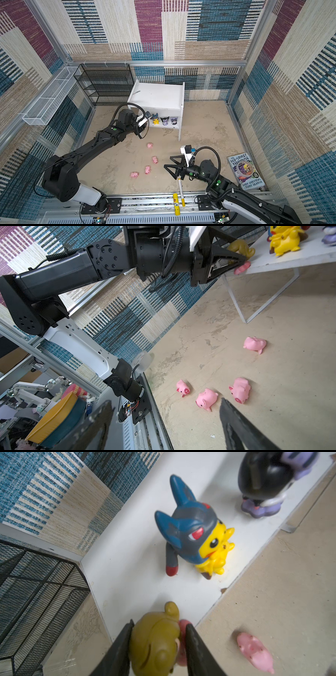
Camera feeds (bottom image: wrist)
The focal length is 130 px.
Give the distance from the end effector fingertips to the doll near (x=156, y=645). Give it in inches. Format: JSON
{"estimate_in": 1.0}
